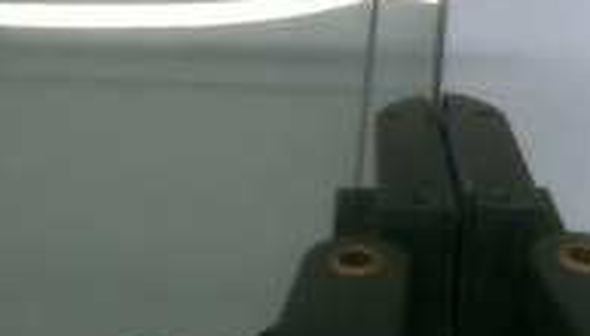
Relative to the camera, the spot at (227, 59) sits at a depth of 160 mm.
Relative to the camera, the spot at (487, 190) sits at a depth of 74 mm.
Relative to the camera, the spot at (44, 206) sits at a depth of 172 mm.
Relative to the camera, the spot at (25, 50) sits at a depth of 178 mm.
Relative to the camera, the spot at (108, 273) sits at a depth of 160 mm.
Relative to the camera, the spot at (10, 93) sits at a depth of 179 mm.
